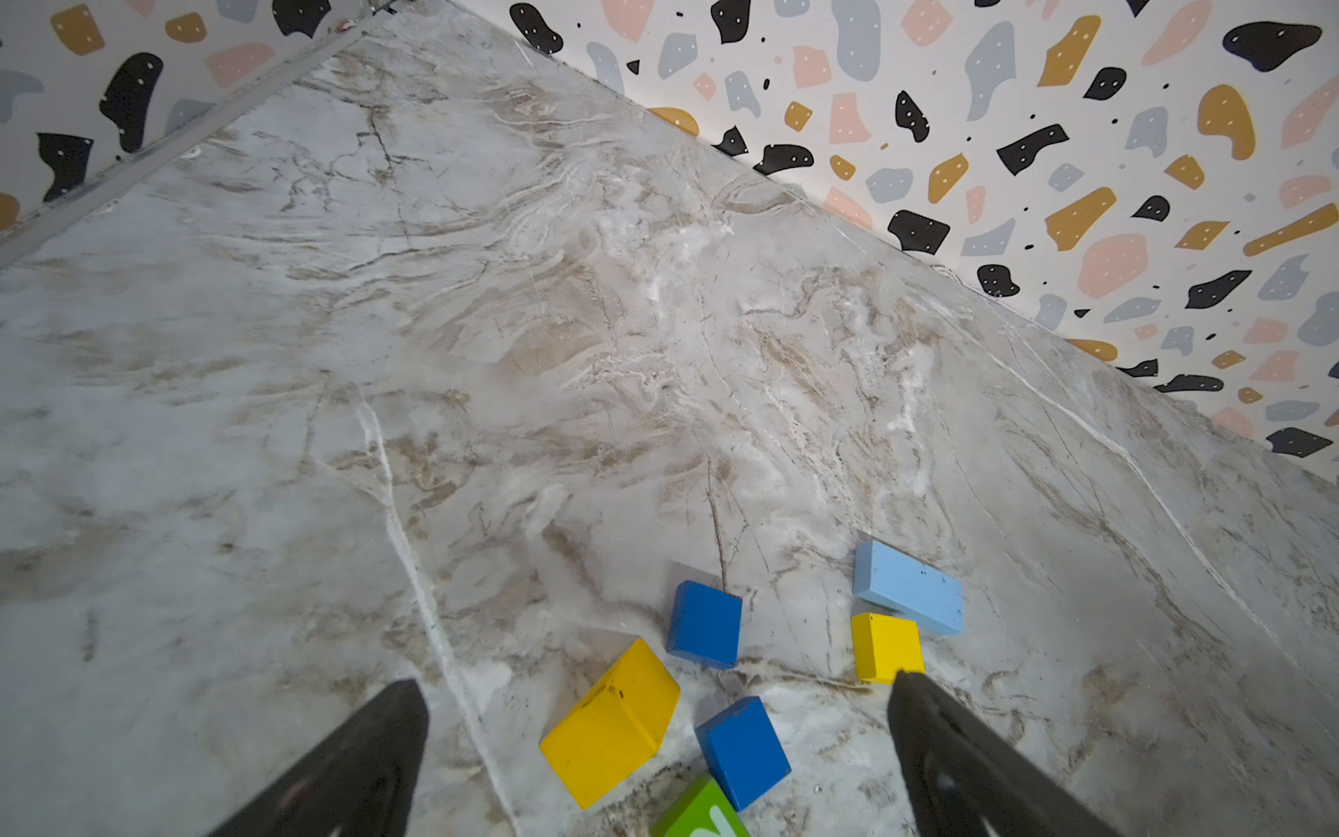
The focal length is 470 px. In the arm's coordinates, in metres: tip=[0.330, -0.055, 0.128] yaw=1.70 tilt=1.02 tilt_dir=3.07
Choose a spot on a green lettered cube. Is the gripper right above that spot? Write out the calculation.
Green lettered cube: pixel (699, 810)
Going straight down, the gripper lands at: (570, 725)
Gap right in the picture ≈ 0.054 m
Gap up in the picture ≈ -0.028 m
Picture right, in the arm's axes = (cos(yaw), sin(yaw)) = (cos(1.70), sin(1.70)) = (-0.129, 0.992)
Picture up, in the arm's axes = (-sin(yaw), cos(yaw)) = (-0.992, -0.129)
Move = gap right × picture right + gap up × picture up = 0.054 × (-0.129, 0.992) + (-0.028) × (-0.992, -0.129) = (0.021, 0.057) m
Goal = tip + move = (0.330, -0.055) + (0.021, 0.057) = (0.351, 0.002) m
Length of the move = √(0.021² + 0.057²) = 0.061 m
Lined up (within 0.02 m)? 0.061 ≥ 0.02, so no
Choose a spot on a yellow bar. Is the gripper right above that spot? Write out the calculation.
Yellow bar: pixel (611, 723)
Going straight down, the gripper lands at: (570, 725)
Gap right in the picture ≈ 0.014 m
Gap up in the picture ≈ 0.000 m
Picture right, in the arm's axes = (cos(yaw), sin(yaw)) = (cos(1.70), sin(1.70)) = (-0.129, 0.992)
Picture up, in the arm's axes = (-sin(yaw), cos(yaw)) = (-0.992, -0.129)
Move = gap right × picture right + gap up × picture up = 0.014 × (-0.129, 0.992) + 0.000 × (-0.992, -0.129) = (-0.002, 0.014) m
Goal = tip + move = (0.330, -0.055) + (-0.002, 0.014) = (0.328, -0.041) m
Length of the move = √((-0.002)² + 0.014²) = 0.014 m
Lined up (within 0.02 m)? 0.014 < 0.02, so yes
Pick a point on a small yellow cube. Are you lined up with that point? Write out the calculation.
Small yellow cube: pixel (887, 646)
Going straight down, the gripper lands at: (570, 725)
Gap right in the picture ≈ 0.160 m
Gap up in the picture ≈ 0.032 m
Picture right, in the arm's axes = (cos(yaw), sin(yaw)) = (cos(1.70), sin(1.70)) = (-0.129, 0.992)
Picture up, in the arm's axes = (-sin(yaw), cos(yaw)) = (-0.992, -0.129)
Move = gap right × picture right + gap up × picture up = 0.160 × (-0.129, 0.992) + 0.032 × (-0.992, -0.129) = (-0.052, 0.155) m
Goal = tip + move = (0.330, -0.055) + (-0.052, 0.155) = (0.278, 0.100) m
Length of the move = √((-0.052)² + 0.155²) = 0.163 m
Lined up (within 0.02 m)? 0.163 ≥ 0.02, so no
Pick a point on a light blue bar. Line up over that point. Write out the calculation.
Light blue bar: pixel (908, 587)
Going straight down, the gripper lands at: (570, 725)
Gap right in the picture ≈ 0.183 m
Gap up in the picture ≈ 0.061 m
Picture right, in the arm's axes = (cos(yaw), sin(yaw)) = (cos(1.70), sin(1.70)) = (-0.129, 0.992)
Picture up, in the arm's axes = (-sin(yaw), cos(yaw)) = (-0.992, -0.129)
Move = gap right × picture right + gap up × picture up = 0.183 × (-0.129, 0.992) + 0.061 × (-0.992, -0.129) = (-0.084, 0.174) m
Goal = tip + move = (0.330, -0.055) + (-0.084, 0.174) = (0.246, 0.119) m
Length of the move = √((-0.084)² + 0.174²) = 0.193 m
Lined up to begin with (within 0.02 m)? 0.193 ≥ 0.02, so no
